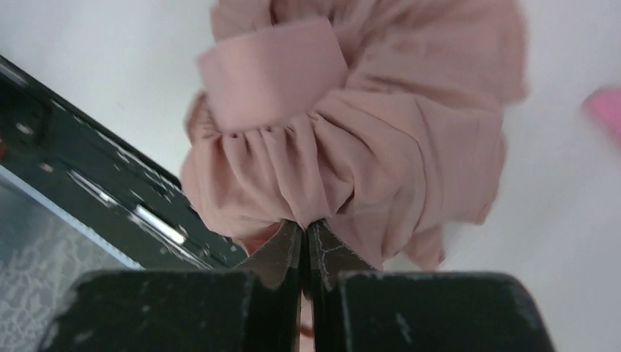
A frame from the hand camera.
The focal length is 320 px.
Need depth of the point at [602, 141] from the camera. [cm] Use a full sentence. By my estimate, the point at [602, 141] is 29.3 cm from the camera.
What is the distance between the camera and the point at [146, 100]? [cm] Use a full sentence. Relative to the camera, the point at [146, 100] sits at a depth of 36.9 cm.
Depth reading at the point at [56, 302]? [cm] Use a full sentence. From the lens, the point at [56, 302] is about 42.2 cm away.
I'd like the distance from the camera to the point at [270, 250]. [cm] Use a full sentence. The point at [270, 250] appears at a camera distance of 9.2 cm.
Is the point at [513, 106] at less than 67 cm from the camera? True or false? True.
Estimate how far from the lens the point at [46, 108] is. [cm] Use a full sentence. Measured from the camera, the point at [46, 108] is 38.9 cm away.
